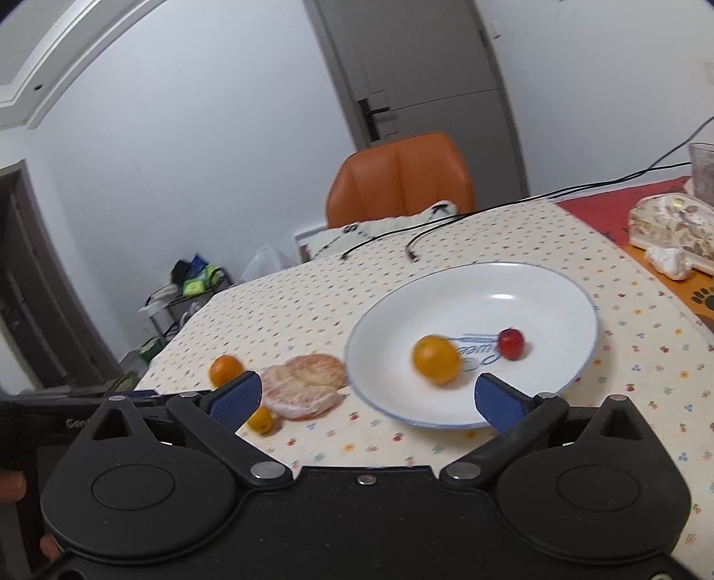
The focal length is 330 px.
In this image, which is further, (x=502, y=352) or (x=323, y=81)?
(x=323, y=81)

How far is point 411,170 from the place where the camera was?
3.136 feet

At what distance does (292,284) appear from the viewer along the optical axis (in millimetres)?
574

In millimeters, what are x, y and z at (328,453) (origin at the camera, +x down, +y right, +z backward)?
(119, -29, -231)

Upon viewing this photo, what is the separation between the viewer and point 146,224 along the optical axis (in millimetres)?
1868

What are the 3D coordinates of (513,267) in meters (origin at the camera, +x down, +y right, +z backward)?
(-0.027, 0.145, -0.308)

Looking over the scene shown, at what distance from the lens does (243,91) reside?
151.3 centimetres

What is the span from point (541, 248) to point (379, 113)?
1474 mm

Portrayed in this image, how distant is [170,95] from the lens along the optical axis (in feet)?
4.894

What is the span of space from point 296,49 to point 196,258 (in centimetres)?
137.4

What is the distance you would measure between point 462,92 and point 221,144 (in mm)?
1378

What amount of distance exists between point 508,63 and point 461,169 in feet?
3.440

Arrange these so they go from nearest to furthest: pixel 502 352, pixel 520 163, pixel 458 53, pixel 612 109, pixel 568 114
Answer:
pixel 502 352 → pixel 612 109 → pixel 568 114 → pixel 458 53 → pixel 520 163

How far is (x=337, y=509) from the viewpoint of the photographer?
47mm

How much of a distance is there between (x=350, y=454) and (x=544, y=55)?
1.479 m

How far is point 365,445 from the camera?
228 mm

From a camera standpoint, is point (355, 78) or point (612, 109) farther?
point (355, 78)

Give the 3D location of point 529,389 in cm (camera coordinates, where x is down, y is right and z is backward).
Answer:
(6.8, 11.7, -21.2)

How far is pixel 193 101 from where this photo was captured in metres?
1.523

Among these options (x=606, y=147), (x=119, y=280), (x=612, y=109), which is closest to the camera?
(x=612, y=109)

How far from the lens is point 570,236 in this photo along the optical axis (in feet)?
1.310

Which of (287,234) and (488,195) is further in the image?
(287,234)

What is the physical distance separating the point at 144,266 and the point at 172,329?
507 mm
